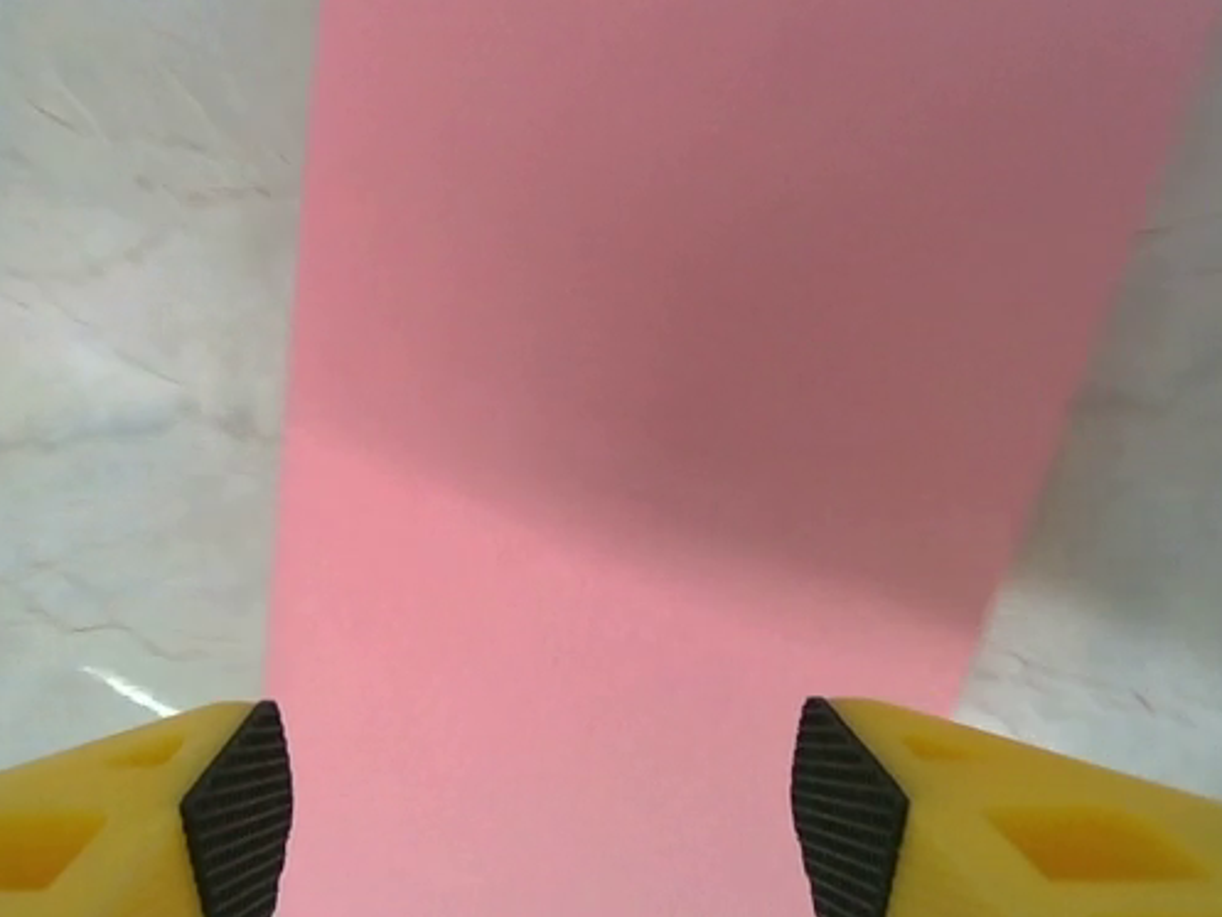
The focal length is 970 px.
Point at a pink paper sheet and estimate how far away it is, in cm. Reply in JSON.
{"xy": [746, 116], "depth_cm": 11.8}
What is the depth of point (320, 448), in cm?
15.0
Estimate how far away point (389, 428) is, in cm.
14.5
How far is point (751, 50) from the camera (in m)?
0.116
